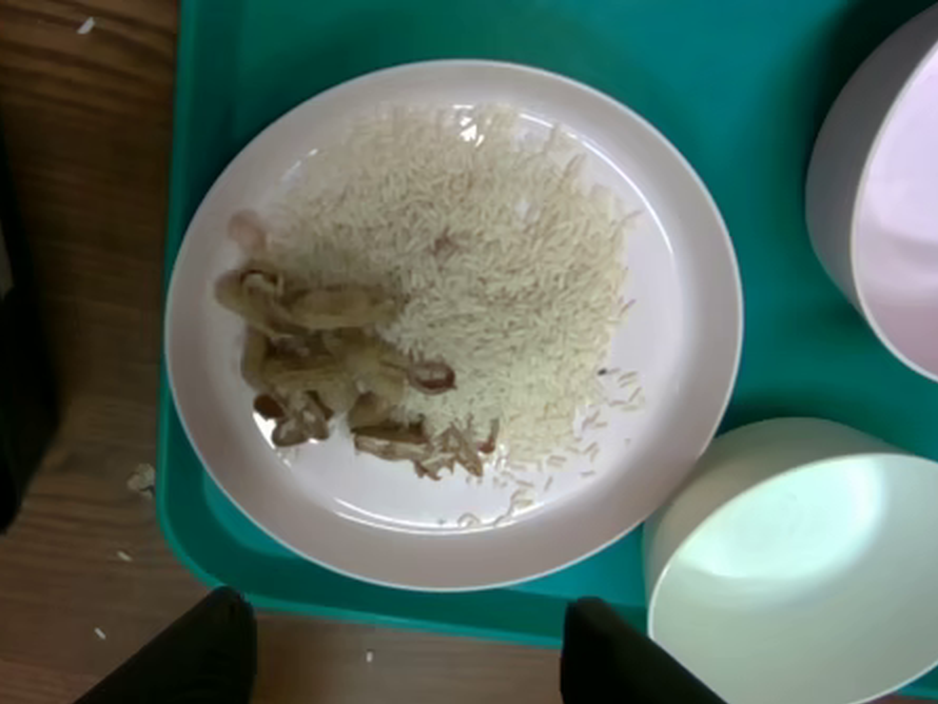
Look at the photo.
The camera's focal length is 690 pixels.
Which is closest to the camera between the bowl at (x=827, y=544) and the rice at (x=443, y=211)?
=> rice
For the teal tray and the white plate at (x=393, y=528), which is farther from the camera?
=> white plate
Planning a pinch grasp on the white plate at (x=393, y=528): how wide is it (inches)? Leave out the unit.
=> 7.2
